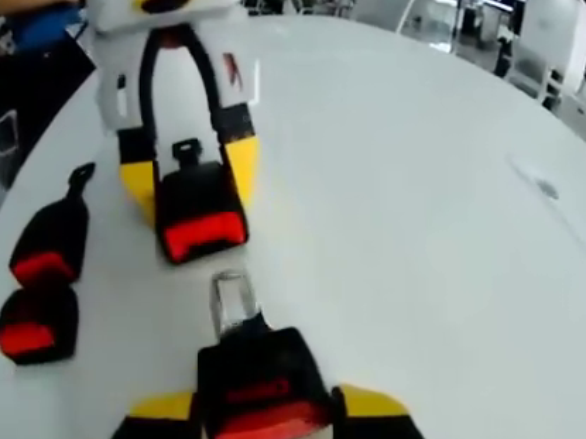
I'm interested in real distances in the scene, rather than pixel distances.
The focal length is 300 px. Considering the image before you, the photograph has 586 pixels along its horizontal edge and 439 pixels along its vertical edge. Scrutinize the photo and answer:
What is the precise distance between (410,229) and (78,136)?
1.335 ft

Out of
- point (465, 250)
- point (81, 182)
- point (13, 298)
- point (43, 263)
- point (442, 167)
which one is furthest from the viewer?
point (442, 167)

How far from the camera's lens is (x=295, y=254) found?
17.8cm

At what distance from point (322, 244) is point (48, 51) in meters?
1.151

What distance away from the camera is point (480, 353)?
0.132 meters

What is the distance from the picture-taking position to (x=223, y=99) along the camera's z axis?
168 mm

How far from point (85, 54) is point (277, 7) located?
4355 millimetres

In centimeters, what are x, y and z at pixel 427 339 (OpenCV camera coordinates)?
(7.4, 6.2, 14.0)

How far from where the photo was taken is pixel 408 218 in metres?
0.206

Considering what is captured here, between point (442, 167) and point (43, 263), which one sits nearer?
point (43, 263)

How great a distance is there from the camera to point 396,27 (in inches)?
43.11

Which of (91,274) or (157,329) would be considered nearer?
(157,329)

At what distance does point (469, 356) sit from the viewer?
13.2 centimetres

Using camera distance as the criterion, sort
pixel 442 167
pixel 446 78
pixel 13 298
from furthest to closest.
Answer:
pixel 446 78, pixel 442 167, pixel 13 298

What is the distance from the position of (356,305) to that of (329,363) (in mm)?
37

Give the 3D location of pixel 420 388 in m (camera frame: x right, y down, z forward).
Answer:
(0.066, 0.080, 0.120)

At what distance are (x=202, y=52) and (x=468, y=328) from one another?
0.223m

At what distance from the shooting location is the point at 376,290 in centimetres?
16.2

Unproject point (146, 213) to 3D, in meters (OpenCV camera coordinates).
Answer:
(-0.097, -0.006, 0.182)

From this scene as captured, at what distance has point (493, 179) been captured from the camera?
259mm

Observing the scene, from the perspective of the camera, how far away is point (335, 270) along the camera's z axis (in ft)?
0.561

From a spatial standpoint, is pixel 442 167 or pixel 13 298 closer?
pixel 13 298

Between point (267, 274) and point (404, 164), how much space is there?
17.1cm
